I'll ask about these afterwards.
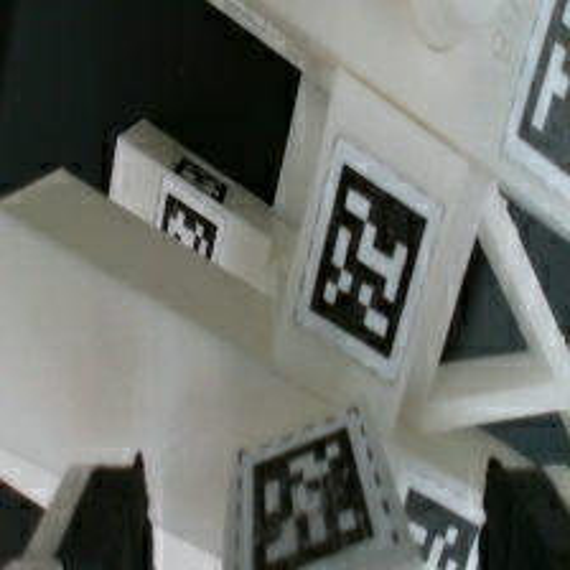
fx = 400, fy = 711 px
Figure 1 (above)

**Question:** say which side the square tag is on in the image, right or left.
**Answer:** right

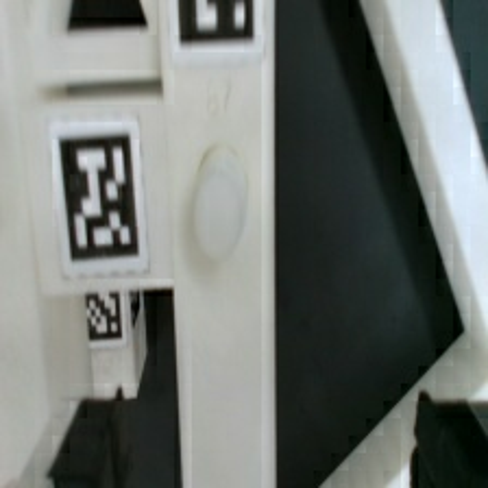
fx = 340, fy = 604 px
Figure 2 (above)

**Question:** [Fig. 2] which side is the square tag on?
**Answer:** left

